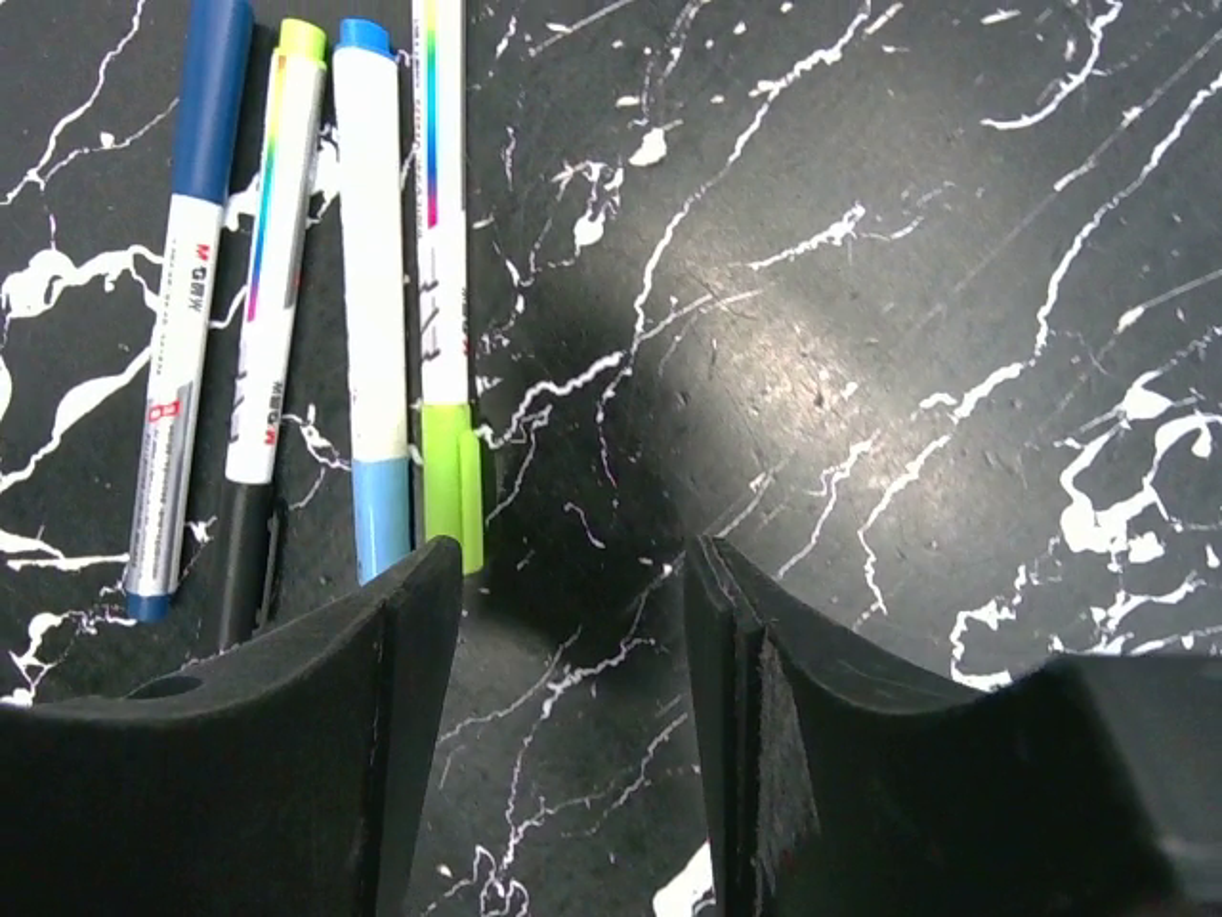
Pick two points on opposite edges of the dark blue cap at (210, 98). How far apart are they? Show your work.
Physical span: about 1.2 cm
Edge pixels: (181, 94), (239, 103)
Span in pixels = sqrt((239 - 181)^2 + (103 - 94)^2) = 59 px
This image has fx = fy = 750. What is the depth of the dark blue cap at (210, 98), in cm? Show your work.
Distance = focal length * physical span / span in pixels = 750 * 1.2 / 59 = 15.3 cm
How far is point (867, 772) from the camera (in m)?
0.053
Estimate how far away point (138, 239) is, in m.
0.172
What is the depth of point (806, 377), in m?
0.170
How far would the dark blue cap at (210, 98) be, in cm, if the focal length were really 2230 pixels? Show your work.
Distance = focal length * physical span / span in pixels = 2230 * 1.2 / 59 = 45.4 cm
